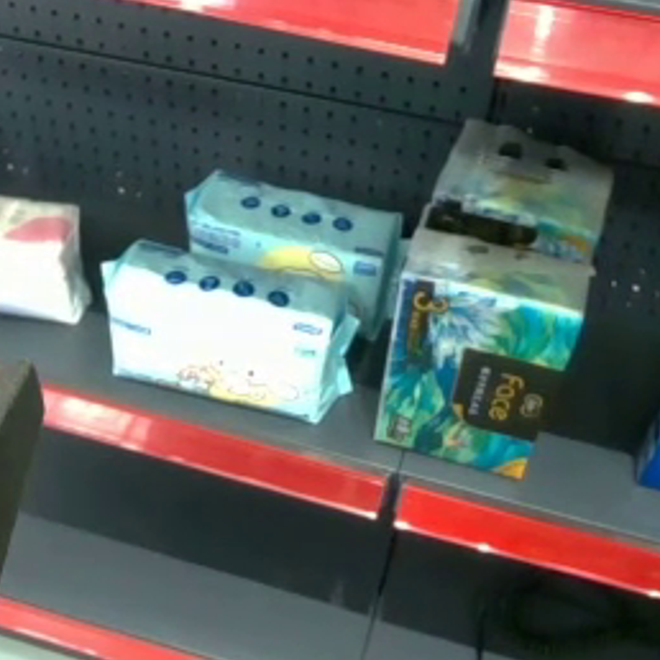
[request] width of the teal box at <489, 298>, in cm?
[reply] The real width of the teal box at <489, 298> is roughly 12.9 cm.
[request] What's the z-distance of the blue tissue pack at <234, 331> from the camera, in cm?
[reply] The blue tissue pack at <234, 331> appears at a camera distance of 69.8 cm.
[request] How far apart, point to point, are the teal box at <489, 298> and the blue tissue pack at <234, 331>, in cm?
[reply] From the teal box at <489, 298> to the blue tissue pack at <234, 331> it is 22.0 cm.
